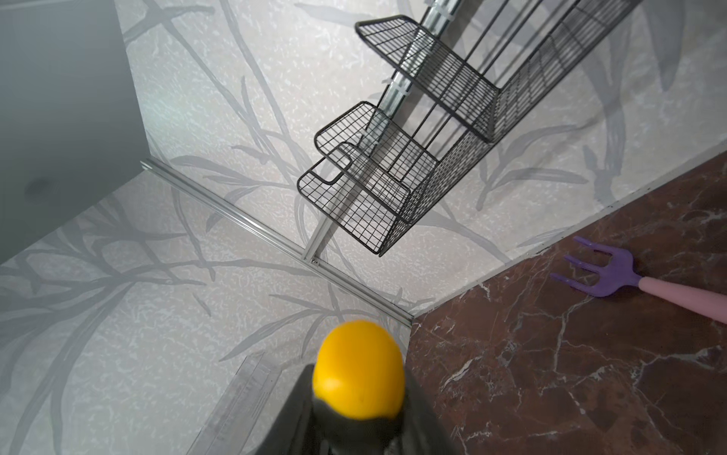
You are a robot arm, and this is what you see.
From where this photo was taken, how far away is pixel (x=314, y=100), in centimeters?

It's about 49.4 centimeters away.

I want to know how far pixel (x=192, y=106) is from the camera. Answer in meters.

0.594 meters from the camera.

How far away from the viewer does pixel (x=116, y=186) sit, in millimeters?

712 millimeters, roughly.

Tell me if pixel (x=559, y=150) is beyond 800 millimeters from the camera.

No.

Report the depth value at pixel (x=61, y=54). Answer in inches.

Around 18.3 inches.

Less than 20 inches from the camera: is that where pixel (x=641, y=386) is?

Yes.

